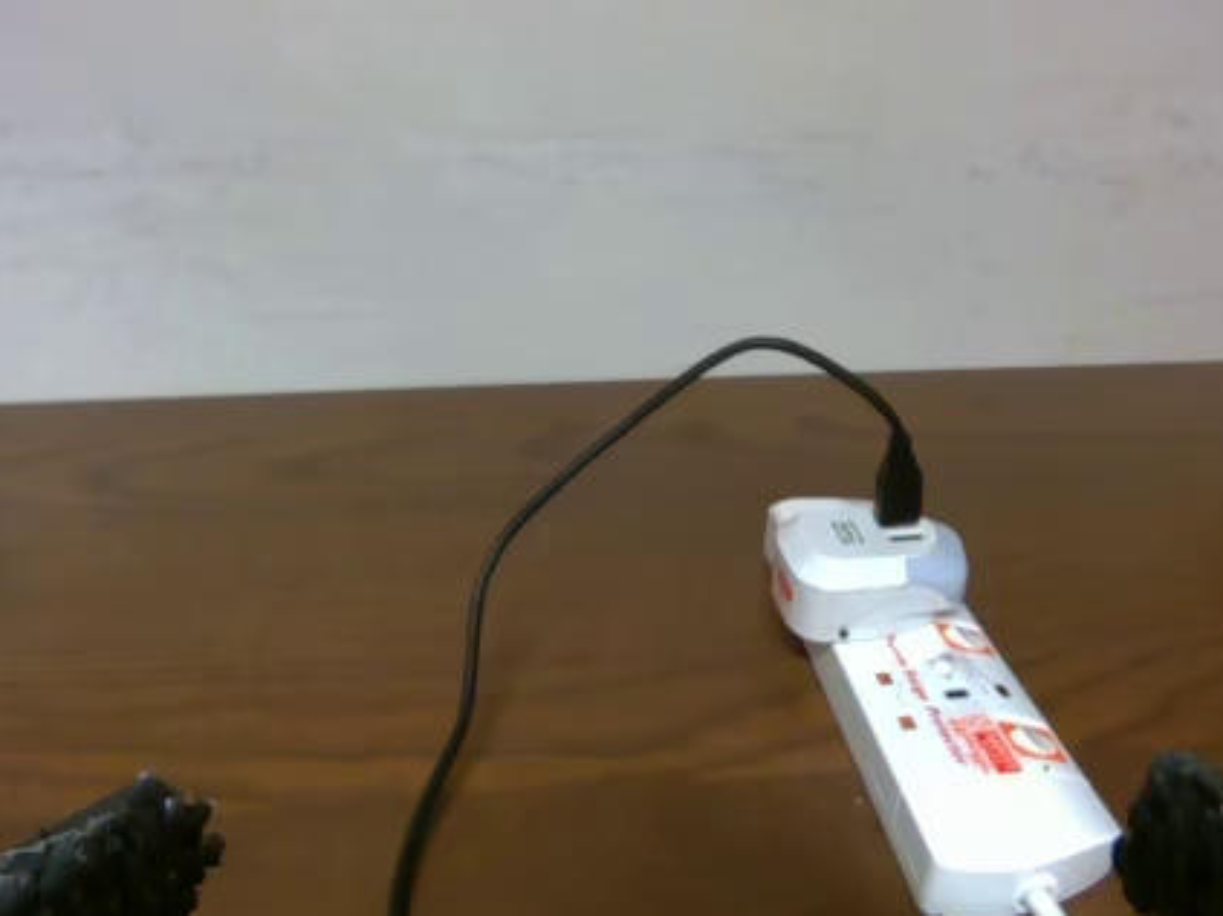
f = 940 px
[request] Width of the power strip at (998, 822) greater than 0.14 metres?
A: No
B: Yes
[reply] A
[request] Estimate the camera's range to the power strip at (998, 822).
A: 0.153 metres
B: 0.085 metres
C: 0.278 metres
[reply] C
